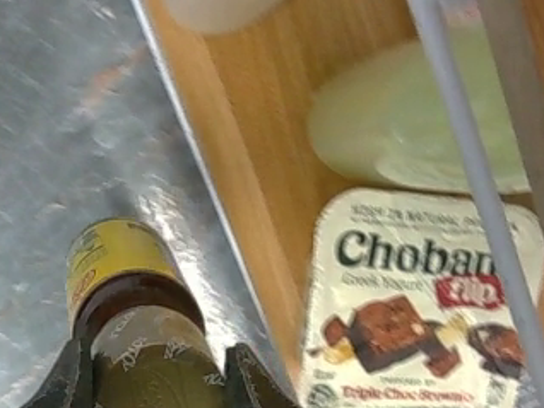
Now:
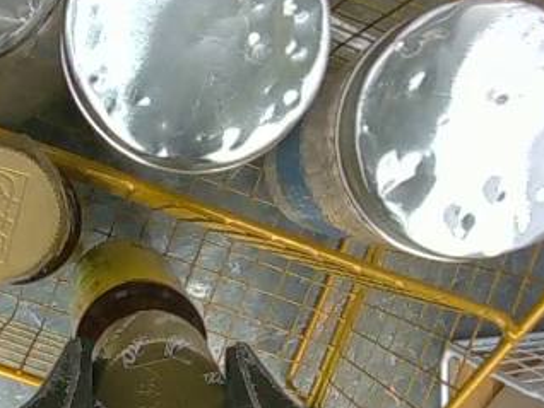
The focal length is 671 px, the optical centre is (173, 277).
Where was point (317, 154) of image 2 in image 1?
out of view
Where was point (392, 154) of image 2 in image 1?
out of view
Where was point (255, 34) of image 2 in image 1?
out of view
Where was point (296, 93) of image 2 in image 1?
out of view
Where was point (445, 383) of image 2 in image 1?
out of view
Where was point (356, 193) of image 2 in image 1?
out of view
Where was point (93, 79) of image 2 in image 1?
out of view
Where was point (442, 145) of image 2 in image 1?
out of view
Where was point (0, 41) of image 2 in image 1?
out of view
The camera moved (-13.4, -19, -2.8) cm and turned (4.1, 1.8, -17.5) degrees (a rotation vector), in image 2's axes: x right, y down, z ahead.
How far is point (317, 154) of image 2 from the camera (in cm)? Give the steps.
Same point in image 1: out of view, so can't triangulate
Depth ≈ 17.5 cm
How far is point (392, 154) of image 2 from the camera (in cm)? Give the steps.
Same point in image 1: out of view, so can't triangulate
Depth ≈ 14.5 cm
